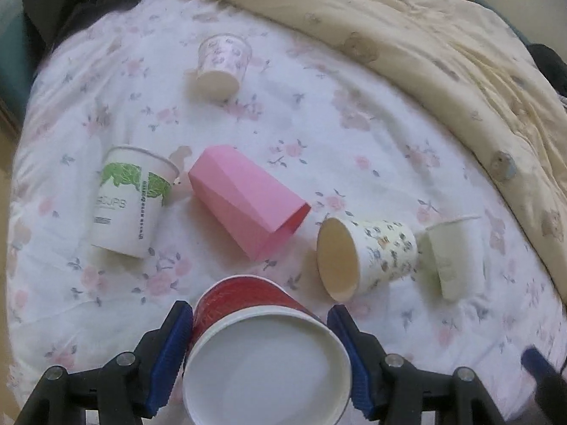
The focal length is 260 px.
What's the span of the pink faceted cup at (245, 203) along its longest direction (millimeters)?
105
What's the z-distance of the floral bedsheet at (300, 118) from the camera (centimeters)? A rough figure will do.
29
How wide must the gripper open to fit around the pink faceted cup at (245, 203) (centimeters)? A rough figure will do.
6
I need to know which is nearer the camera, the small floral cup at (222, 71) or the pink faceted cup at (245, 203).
pink faceted cup
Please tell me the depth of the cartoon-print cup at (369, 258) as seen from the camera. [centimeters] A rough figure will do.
18
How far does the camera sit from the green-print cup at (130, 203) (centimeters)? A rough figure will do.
18
